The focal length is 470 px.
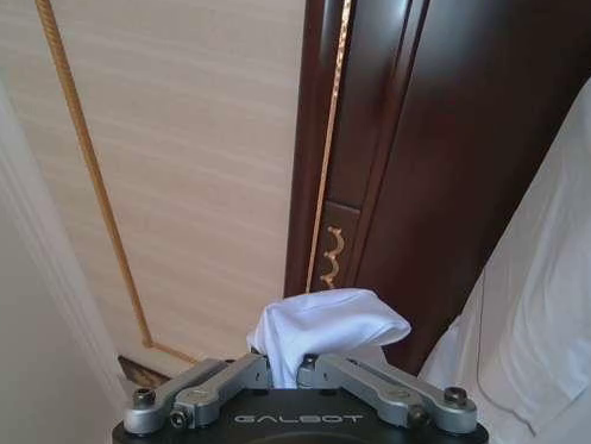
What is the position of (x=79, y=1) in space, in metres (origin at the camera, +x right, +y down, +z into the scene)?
(-0.519, -0.529, 1.095)

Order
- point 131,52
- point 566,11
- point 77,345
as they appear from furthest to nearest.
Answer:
point 77,345 > point 131,52 > point 566,11

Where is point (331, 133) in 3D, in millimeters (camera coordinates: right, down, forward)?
(79, -199, 1072)

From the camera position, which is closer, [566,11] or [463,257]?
[566,11]

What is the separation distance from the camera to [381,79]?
0.962 meters

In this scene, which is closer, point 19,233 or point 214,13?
point 214,13

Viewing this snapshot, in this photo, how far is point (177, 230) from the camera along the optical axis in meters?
1.569

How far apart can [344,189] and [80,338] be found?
6.542ft

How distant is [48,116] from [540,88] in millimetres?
1327

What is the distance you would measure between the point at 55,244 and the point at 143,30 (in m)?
1.212

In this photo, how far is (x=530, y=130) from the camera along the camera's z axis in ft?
2.999

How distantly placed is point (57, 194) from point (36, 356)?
3.452 ft

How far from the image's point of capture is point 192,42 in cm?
106.2

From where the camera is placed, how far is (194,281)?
5.755ft

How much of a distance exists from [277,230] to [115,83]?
605mm

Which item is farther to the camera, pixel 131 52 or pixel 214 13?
pixel 131 52

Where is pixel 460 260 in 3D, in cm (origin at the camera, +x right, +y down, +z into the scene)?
(41.1, 9.6, 119.1)

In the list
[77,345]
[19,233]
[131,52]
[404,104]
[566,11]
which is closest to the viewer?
[566,11]

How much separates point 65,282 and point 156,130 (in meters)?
1.218

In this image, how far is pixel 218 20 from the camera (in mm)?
1008

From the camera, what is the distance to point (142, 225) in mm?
1624

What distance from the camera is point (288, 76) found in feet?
3.414

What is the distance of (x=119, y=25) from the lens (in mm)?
1101
